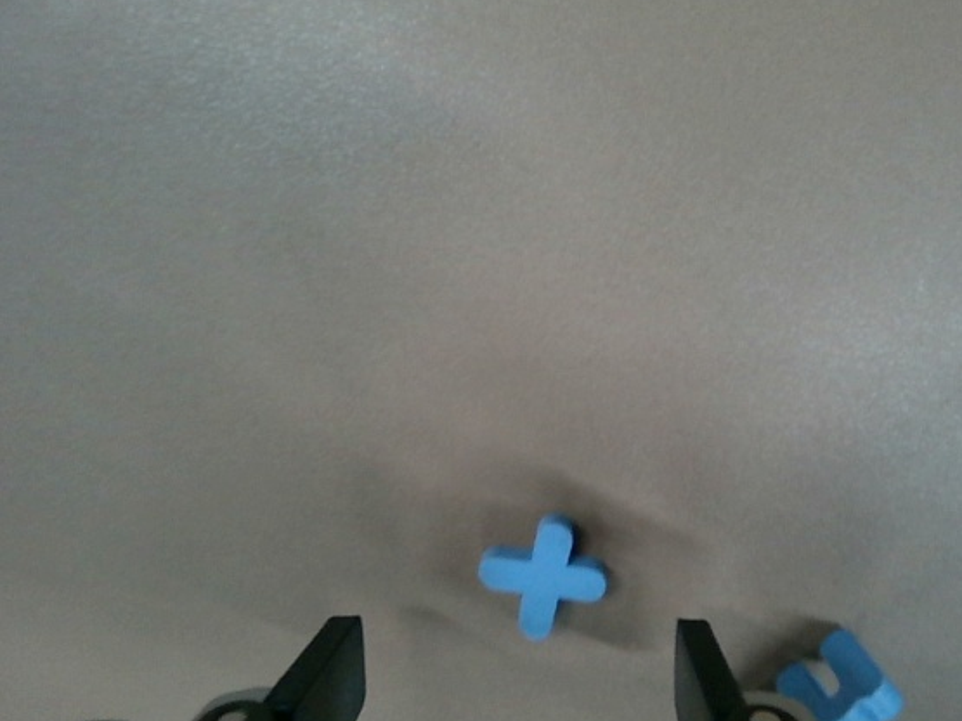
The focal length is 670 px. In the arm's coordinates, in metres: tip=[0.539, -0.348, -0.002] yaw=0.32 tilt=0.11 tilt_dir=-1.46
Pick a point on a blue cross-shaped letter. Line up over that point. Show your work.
Blue cross-shaped letter: at (541, 572)
Spot straight below the gripper: (519, 656)
Offset right in the image: about 0.007 m
Offset up in the image: about 0.027 m
Image right, in the arm's axes = (cos(yaw), sin(yaw)) = (cos(0.32), sin(0.32)) = (0.949, 0.315)
Image up, in the arm's axes = (-sin(yaw), cos(yaw)) = (-0.315, 0.949)
Move = offset right * image right + offset up * image up = 0.007 * (0.949, 0.315) + 0.027 * (-0.315, 0.949) = (-0.002, 0.028) m
Target = tip + move = (0.539, -0.348) + (-0.002, 0.028) = (0.537, -0.320) m
Length of the move = sqrt((-0.002)^2 + 0.028^2) = 0.028 m
Already lined up (within 0.02 m)? 0.028 >= 0.02, so no
